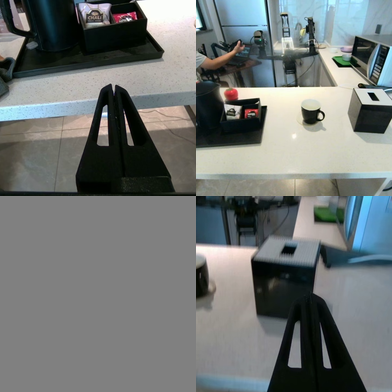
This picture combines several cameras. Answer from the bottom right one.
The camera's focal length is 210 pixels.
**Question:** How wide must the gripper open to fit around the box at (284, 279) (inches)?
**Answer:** 5.1 inches

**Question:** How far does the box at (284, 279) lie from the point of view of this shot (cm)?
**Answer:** 42.6 centimeters

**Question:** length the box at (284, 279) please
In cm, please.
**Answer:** 18.7 centimeters

